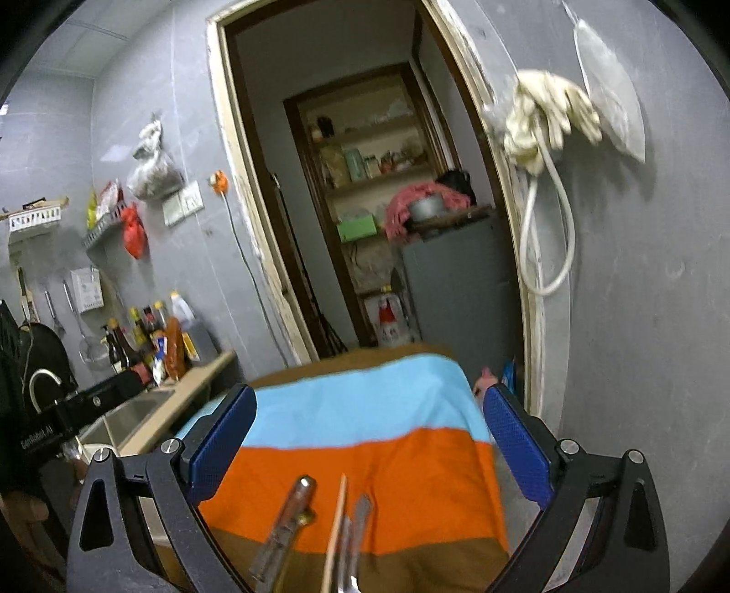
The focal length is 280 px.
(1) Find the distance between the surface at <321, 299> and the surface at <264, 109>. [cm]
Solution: approximately 157 cm
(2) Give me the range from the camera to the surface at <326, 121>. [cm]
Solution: approximately 171 cm
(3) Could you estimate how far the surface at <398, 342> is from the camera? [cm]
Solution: approximately 176 cm
